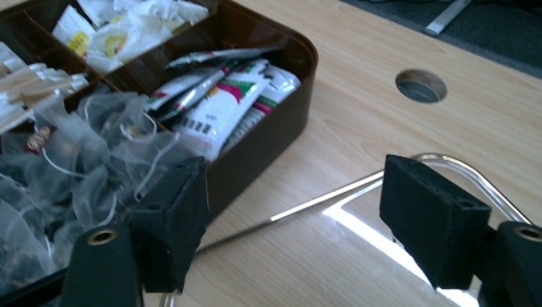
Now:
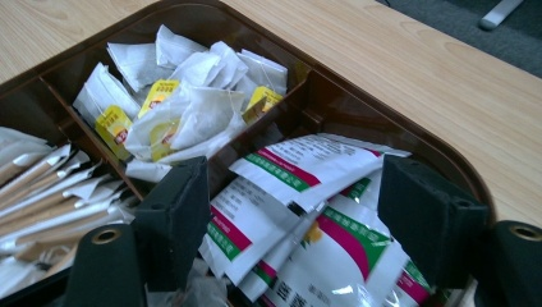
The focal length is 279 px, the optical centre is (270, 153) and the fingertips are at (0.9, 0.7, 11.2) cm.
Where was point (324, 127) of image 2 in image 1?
[236, 47]
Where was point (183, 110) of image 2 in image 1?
[129, 29]
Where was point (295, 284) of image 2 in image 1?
[198, 117]
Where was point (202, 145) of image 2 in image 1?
[142, 47]
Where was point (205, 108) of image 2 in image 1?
[146, 30]
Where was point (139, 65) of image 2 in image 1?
[101, 9]
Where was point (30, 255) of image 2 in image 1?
[16, 100]
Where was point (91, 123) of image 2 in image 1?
[62, 46]
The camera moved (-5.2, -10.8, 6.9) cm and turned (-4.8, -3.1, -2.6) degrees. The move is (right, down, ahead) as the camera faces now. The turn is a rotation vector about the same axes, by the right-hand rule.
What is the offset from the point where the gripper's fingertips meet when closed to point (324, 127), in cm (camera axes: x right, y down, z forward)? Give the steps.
In image 1: (236, 47)
Lens distortion: small
With the camera's turn undone = (236, 47) rotated by (4.8, 3.1, 2.6) degrees = (256, 19)
Shift in y = 19 - 127 = -108 px
Pixels from centre = 19 - 153 = -134 px
Depth = (focal length · move down - pixels from centre · move ahead) / shift = (279 · (-10.8) - (-134) · 6.9) / (-108) = (-3013.2 - (-924.6)) / (-108) = -2088.6 / (-108) = 19.3 cm
Right of the camera = (x - centre x) · depth / focal length = (324 - 270) · 19.3 / 279 = 3.7 cm
Down from the camera = (y - centre y) · depth / focal length = (127 - 153) · 19.3 / 279 = -1.8 cm
Offset = (right, down, depth) - fingertips = (3.7, -1.8, 19.3) - (0.9, 0.7, 11.2) = (2.8, -2.5, 8.1) cm
Would closing now pinch that exact spot? no
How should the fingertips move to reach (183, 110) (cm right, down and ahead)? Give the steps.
In image 1: (129, 29)
Lens distortion: small
With the camera's turn undone = (129, 29) rotated by (4.8, 3.1, 2.6) degrees = (148, -3)
Shift in y = -3 - 110 = -113 px
Pixels from centre = -3 - 153 = -156 px
Depth = (focal length · move down - pixels from centre · move ahead) / shift = (279 · (-10.8) - (-156) · 6.9) / (-113) = (-3013.2 - (-1076.4)) / (-113) = -1936.8 / (-113) = 17.1 cm
Right of the camera = (x - centre x) · depth / focal length = (183 - 270) · 17.1 / 279 = -5.3 cm
Down from the camera = (y - centre y) · depth / focal length = (110 - 153) · 17.1 / 279 = -2.6 cm
Offset = (right, down, depth) - fingertips = (-5.3, -2.6, 17.1) - (0.9, 0.7, 11.2) = (-6.2, -3.3, 5.9) cm
Would closing now pinch that exact spot? no
